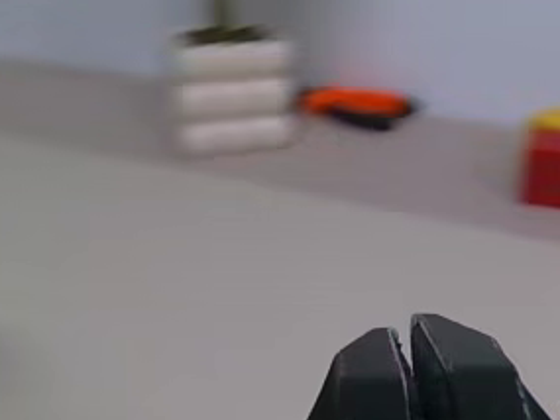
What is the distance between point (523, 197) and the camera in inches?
18.99

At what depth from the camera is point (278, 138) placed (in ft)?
1.943

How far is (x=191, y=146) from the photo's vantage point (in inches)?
22.71

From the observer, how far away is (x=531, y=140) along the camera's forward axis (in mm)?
479

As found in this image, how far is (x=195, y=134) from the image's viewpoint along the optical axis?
1.884 feet

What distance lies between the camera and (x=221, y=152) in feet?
1.911

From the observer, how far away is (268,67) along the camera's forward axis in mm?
572

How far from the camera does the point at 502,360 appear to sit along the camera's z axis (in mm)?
77

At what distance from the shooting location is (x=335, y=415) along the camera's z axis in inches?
2.82
